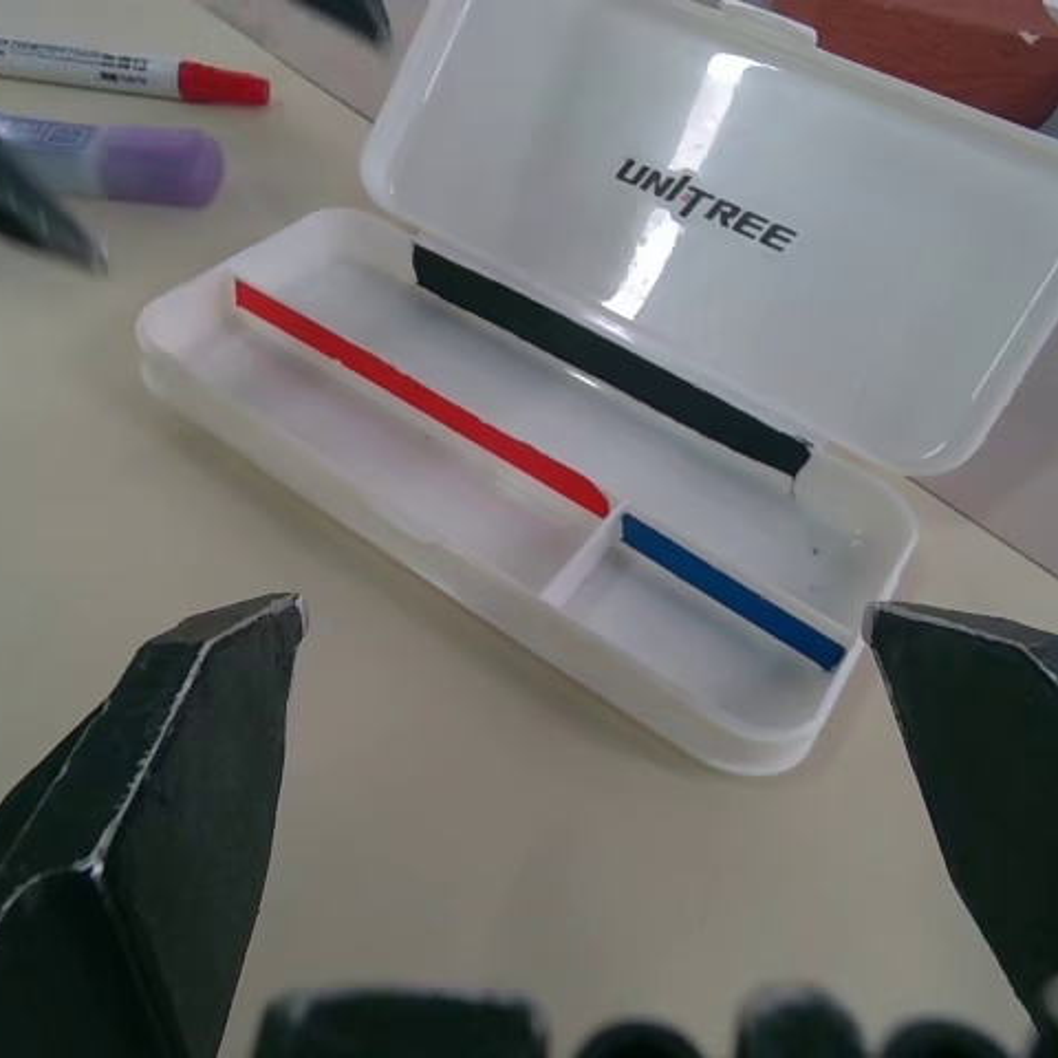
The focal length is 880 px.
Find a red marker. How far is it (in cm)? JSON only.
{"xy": [89, 60], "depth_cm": 32.6}
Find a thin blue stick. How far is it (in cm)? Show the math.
Pixel: (728, 591)
Edges: (622, 525), (837, 660)
Span in the image = sqrt((837 - 622)^2 + (660 - 525)^2) = 254 px
True span: about 5.9 cm
Distance = focal length * true span / span in the image = 880 * 5.9 / 254 = 20.4 cm
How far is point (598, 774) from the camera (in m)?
0.179
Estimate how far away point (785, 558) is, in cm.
22.2
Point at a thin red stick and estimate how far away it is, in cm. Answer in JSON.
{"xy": [408, 397], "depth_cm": 23.7}
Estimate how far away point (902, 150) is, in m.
0.220
